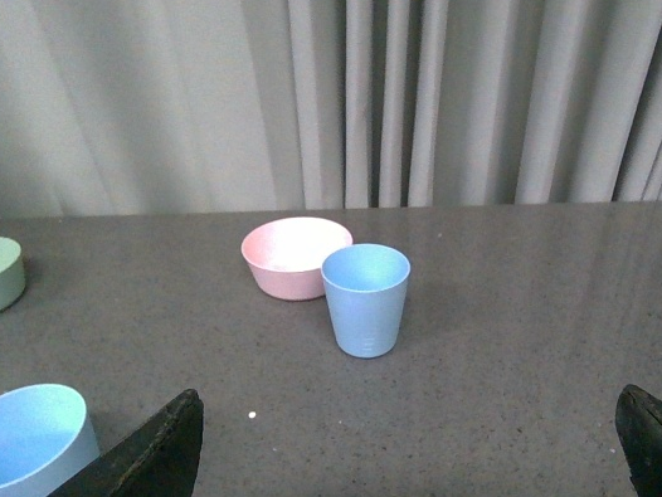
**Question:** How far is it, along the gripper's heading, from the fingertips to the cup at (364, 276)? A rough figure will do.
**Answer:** ~0.34 metres

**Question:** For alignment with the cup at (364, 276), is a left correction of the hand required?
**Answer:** Yep

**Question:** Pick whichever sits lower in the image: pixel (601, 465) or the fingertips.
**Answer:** Pixel (601, 465)

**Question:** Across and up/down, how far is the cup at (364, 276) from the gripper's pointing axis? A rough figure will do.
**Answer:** Left 0.01 metres, down 0.15 metres

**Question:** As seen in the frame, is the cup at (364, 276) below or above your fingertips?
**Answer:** Above

